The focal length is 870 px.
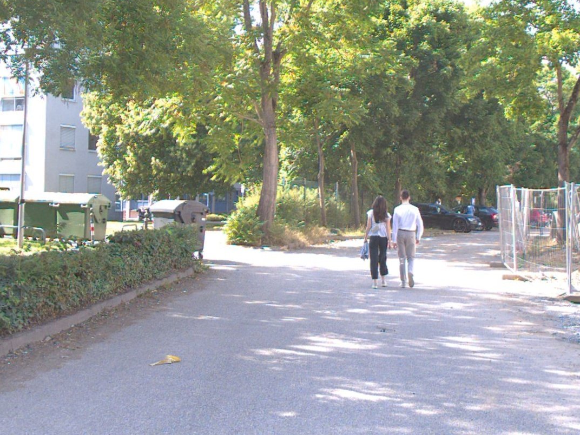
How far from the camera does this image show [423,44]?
36.3m

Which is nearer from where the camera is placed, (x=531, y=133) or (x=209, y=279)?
(x=209, y=279)

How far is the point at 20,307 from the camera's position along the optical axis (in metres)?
8.66

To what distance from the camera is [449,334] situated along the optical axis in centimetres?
1096

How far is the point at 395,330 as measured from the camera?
36.4 feet

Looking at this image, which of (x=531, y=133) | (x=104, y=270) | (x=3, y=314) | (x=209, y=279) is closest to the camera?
(x=3, y=314)

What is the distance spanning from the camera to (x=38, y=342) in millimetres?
8575

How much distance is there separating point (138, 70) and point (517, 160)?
61.3m

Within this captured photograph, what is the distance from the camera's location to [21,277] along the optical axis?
29.4 ft

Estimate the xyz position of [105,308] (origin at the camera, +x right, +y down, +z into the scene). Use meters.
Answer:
(-2.34, 1.09, 11.08)

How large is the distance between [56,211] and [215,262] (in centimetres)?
603

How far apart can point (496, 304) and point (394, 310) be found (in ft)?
7.04

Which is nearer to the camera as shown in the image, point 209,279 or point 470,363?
point 470,363

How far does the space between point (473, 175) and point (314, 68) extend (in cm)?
3032

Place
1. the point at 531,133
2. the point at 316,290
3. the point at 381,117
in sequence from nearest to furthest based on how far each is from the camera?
the point at 316,290
the point at 381,117
the point at 531,133

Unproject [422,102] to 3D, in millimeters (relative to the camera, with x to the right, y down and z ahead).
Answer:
(5724, -4736, 37761)

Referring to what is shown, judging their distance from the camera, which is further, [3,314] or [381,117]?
[381,117]

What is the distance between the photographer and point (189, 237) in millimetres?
17600

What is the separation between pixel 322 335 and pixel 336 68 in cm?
2170

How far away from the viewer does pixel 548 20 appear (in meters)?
25.0

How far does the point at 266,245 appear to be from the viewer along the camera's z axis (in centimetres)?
2638

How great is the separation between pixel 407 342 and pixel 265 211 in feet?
56.7

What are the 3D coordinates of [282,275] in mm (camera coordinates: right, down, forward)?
(-158, 1128, 17849)
